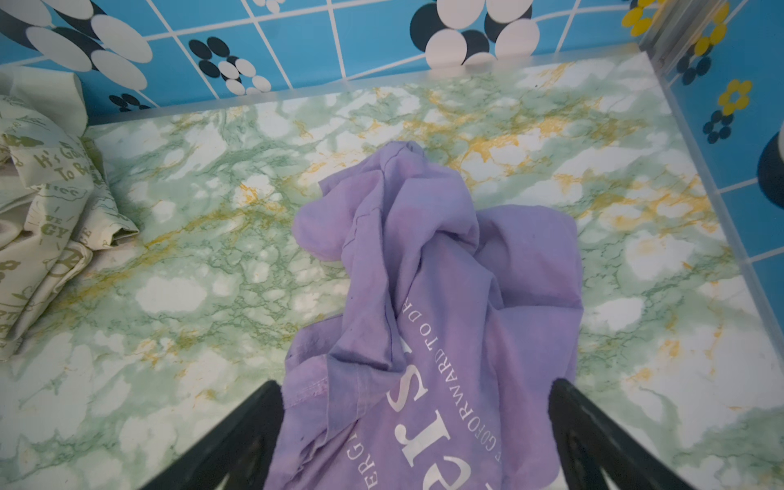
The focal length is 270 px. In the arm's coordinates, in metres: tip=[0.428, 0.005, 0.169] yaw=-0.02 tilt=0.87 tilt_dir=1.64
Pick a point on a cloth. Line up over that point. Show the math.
Cloth: pixel (417, 381)
Going straight down, the gripper lands at: (427, 376)
Error right in the picture ≈ -0.007 m
Error up in the picture ≈ -0.003 m
Picture right, in the arm's axes = (cos(yaw), sin(yaw)) = (cos(-0.02), sin(-0.02)) = (1.000, -0.020)
Picture up, in the arm's axes = (-sin(yaw), cos(yaw)) = (0.020, 1.000)
Move = error right × picture right + error up × picture up = -0.007 × (1.000, -0.020) + (-0.003) × (0.020, 1.000) = (-0.007, -0.003) m
New position = tip + move = (0.428, 0.005) + (-0.007, -0.003) = (0.421, 0.002) m
Length of the move = √((-0.007)² + (-0.003)²) = 0.008 m
Lined up already (within 0.02 m)? 0.008 < 0.02, so yes
